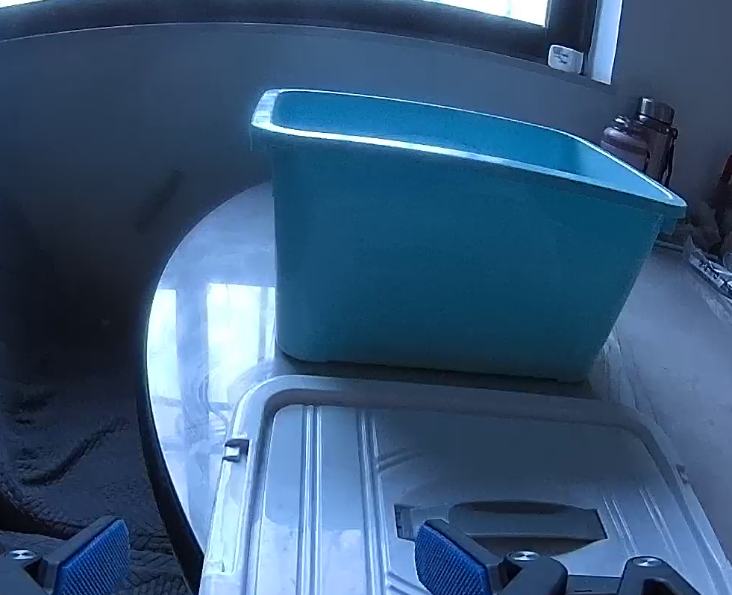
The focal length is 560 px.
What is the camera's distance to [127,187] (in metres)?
0.884

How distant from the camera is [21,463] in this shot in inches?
24.38

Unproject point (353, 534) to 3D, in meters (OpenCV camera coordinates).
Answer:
(-0.004, 0.119, 0.266)

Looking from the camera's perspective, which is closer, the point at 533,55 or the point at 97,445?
the point at 97,445

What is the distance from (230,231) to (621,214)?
42.1cm

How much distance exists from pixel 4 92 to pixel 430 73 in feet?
2.301

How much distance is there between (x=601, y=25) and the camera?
0.883 m

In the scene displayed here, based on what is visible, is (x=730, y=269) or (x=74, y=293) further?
(x=74, y=293)

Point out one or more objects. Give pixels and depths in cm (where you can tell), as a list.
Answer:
- flat grey lid [427, 509]
- teal plastic bin [439, 257]: 36.5 cm

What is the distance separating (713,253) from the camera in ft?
2.987

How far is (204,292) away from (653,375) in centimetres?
42.7

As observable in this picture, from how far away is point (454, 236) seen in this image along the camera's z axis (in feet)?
1.168

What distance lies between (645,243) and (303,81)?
2.073 feet

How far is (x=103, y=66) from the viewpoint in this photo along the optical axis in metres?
0.781

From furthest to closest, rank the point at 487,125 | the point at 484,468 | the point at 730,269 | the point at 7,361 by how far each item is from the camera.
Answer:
the point at 730,269
the point at 7,361
the point at 487,125
the point at 484,468

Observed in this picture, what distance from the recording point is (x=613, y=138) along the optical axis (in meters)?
0.827

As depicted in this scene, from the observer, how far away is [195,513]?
0.903ft

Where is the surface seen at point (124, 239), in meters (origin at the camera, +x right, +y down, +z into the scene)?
(-0.419, -0.113, 0.927)
